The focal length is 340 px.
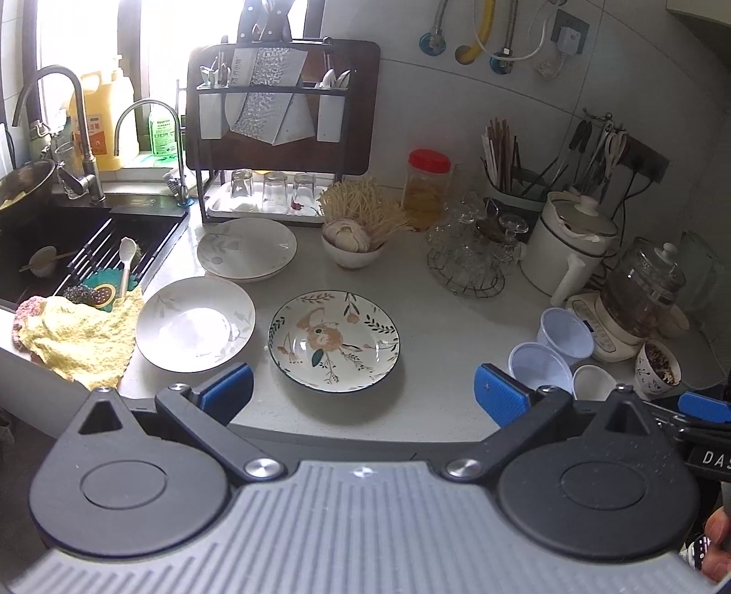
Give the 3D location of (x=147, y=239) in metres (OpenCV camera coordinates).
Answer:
(-0.525, -0.115, 0.702)

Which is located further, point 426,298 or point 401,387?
point 426,298

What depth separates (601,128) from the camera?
60.0cm

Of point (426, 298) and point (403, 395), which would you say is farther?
point (426, 298)

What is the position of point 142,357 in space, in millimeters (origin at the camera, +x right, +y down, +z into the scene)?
(-328, 103, 421)

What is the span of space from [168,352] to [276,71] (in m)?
0.488

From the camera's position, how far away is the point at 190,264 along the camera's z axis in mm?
581

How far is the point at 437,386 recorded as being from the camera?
47.3 cm

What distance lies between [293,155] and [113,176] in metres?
0.593

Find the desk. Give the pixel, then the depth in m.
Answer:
(439,320), 0.573 m

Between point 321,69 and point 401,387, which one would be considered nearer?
point 401,387

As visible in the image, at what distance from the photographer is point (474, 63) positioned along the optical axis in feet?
1.966

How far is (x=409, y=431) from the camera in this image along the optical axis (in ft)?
1.365

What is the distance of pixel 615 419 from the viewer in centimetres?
7.4

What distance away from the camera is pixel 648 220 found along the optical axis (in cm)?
81.9

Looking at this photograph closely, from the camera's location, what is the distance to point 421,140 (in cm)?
72.3

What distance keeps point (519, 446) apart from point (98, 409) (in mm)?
109

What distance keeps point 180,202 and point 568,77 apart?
97.6 centimetres
